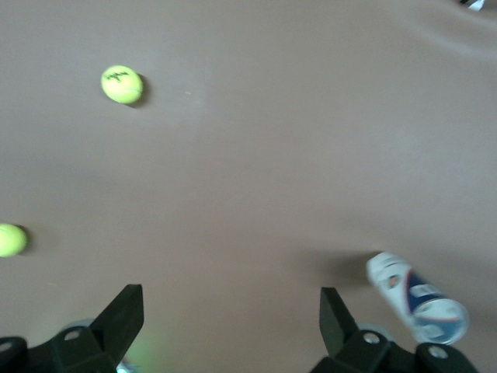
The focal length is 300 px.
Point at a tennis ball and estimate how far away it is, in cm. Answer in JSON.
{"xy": [121, 83], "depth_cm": 55.4}
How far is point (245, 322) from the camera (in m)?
0.68
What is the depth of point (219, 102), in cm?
60.8
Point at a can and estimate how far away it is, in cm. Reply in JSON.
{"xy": [437, 318], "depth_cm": 42.4}
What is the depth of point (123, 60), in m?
0.60
